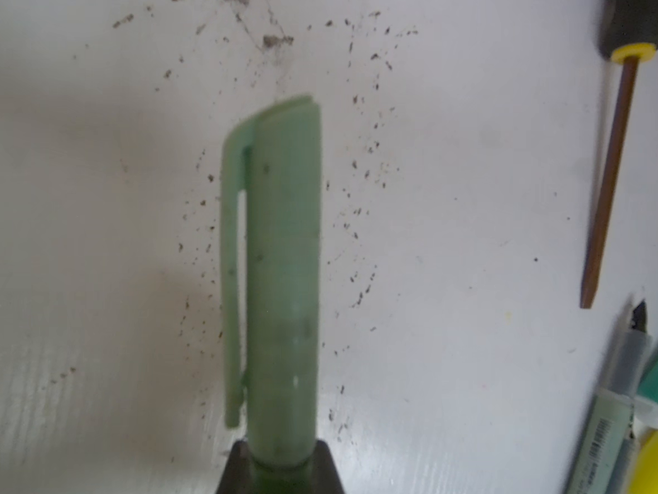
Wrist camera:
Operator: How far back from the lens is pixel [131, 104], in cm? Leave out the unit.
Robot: 10.3
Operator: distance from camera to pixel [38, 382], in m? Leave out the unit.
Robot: 0.095
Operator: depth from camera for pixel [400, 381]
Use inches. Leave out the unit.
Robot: 5.6
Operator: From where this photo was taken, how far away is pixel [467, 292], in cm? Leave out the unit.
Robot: 15.2
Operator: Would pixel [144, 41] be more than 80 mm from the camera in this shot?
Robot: yep
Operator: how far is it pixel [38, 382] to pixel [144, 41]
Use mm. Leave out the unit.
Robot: 97
